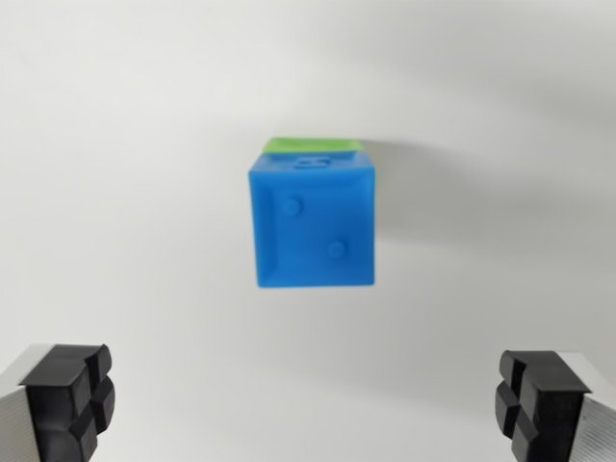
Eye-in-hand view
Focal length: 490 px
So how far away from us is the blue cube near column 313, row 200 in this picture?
I'd estimate 20.7 centimeters.
